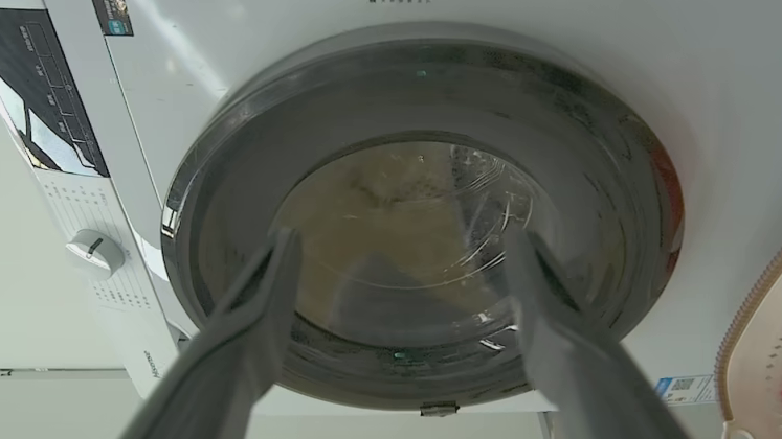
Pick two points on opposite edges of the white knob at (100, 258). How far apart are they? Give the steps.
Real size ≈ 5.2 cm
Opposite edges: (76, 234), (114, 272)
Size in the image = √((114 − 76)² + (272 − 234)²) = 54 px
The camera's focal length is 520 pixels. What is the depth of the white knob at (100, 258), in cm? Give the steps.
Depth = focal length × real size ÷ size in the image = 520 × 5.2 ÷ 54 = 50.1 cm
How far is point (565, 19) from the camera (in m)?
0.388
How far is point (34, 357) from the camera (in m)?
1.566
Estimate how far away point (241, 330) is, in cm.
8.5
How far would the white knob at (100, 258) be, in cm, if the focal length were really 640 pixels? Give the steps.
Depth = focal length × real size ÷ size in the image = 640 × 5.2 ÷ 54 = 61.6 cm
